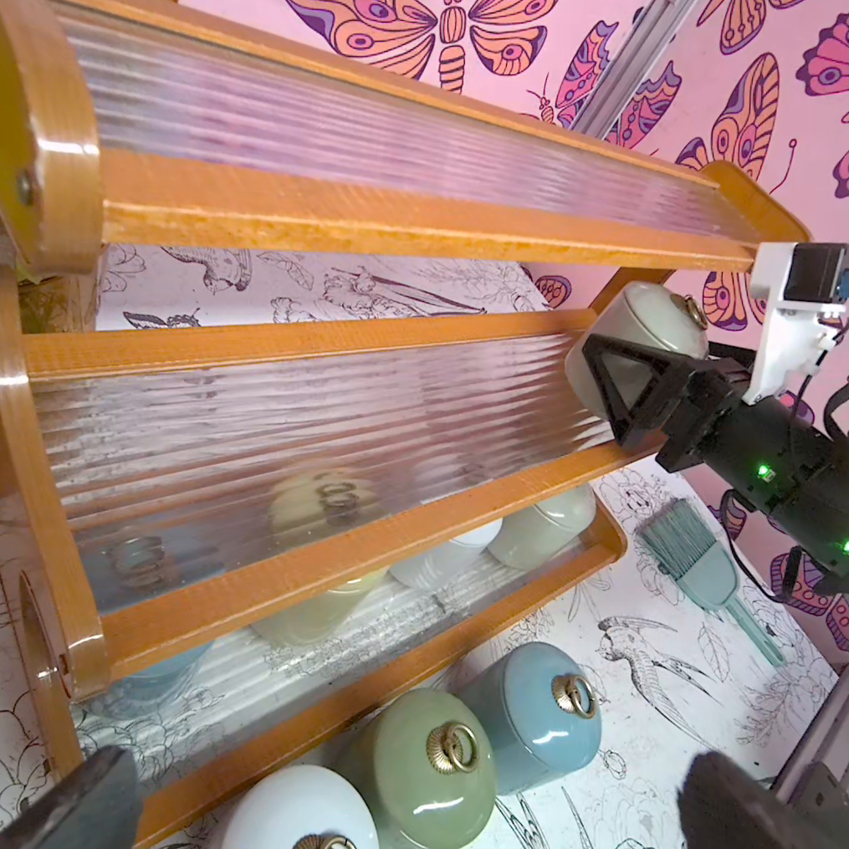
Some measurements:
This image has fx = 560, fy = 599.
If the gripper moves 10 cm in the direction it points, is it still short of the pale canister @ (655,319), or not? yep
How far must I translate sideways so my jaws align with the pale canister @ (655,319) (cm)? Positive means right. +16.5
